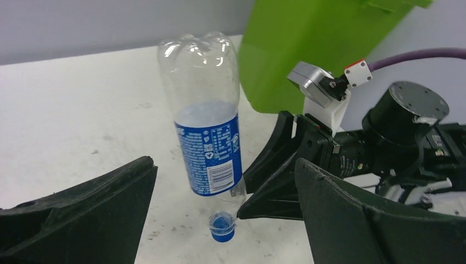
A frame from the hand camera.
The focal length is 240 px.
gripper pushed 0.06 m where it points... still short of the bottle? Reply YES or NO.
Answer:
YES.
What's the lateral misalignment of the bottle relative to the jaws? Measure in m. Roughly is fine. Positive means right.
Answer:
-0.02
